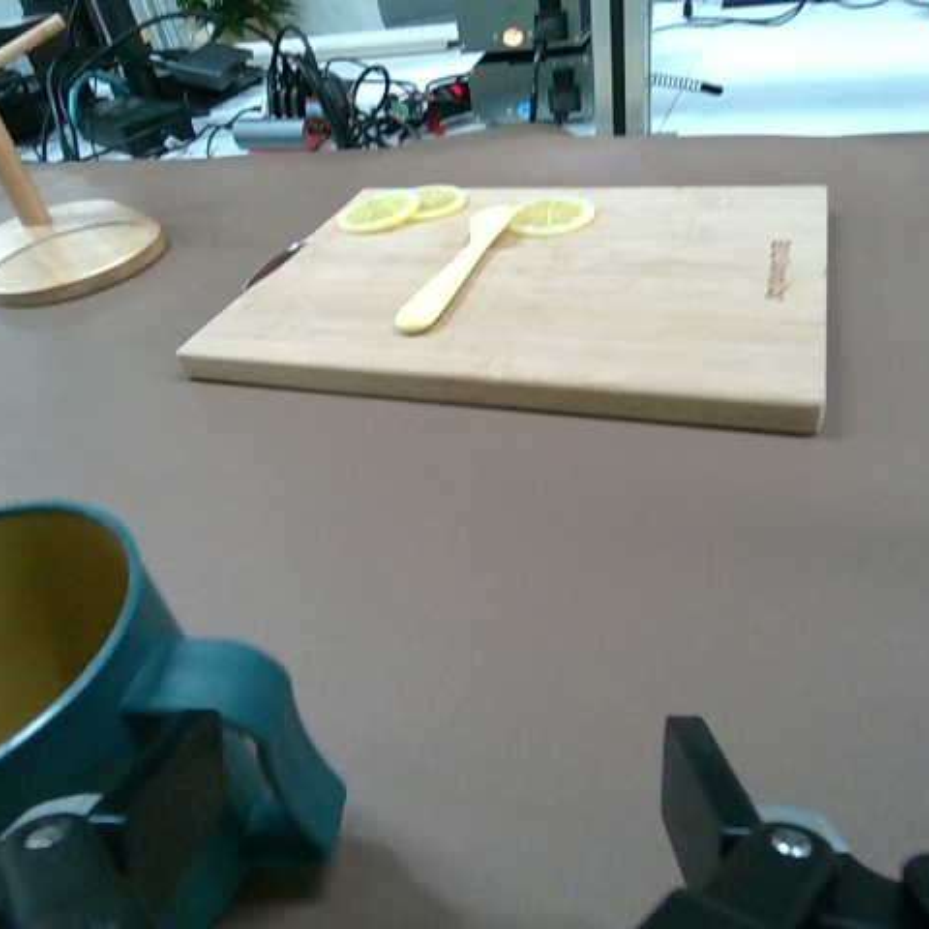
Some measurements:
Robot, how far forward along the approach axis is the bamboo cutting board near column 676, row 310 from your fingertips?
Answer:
22.3 centimeters.
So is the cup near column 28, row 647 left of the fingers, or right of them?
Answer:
Left.
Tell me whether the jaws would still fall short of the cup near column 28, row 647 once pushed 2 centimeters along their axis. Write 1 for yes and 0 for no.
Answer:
1
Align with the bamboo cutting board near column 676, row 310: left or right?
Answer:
Right.
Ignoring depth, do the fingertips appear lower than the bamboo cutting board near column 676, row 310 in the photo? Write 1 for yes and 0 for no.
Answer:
1.
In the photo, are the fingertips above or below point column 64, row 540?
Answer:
Below.
